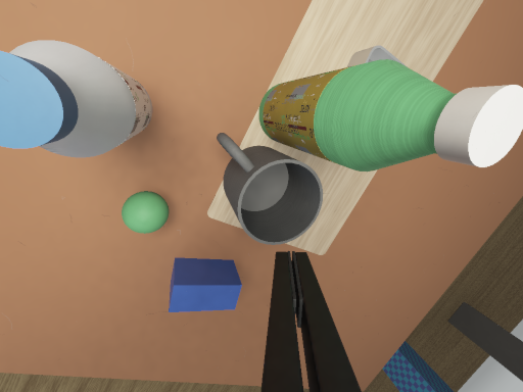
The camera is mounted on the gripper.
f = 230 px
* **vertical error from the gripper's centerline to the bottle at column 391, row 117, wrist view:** 6.5 cm up.
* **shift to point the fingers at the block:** 8.2 cm to the left, 11.0 cm down.
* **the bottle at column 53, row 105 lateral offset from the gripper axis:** 8.5 cm to the left.
